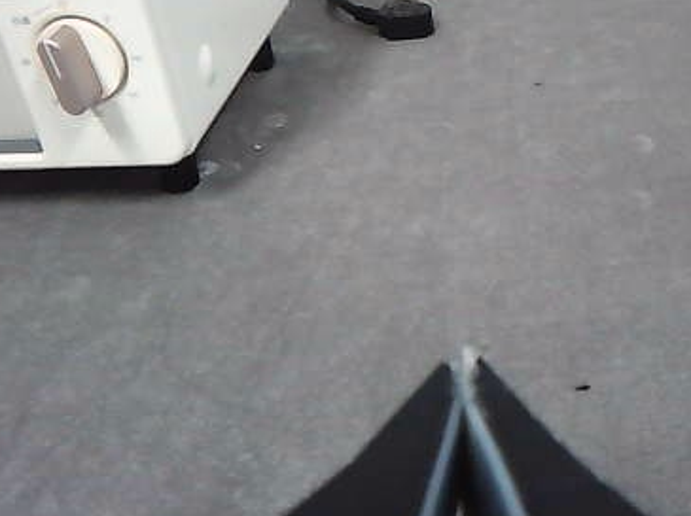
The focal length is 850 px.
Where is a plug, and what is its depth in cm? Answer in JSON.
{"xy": [406, 19], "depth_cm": 55.8}
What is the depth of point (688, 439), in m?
0.269
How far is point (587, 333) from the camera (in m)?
0.312
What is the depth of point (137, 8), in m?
0.339
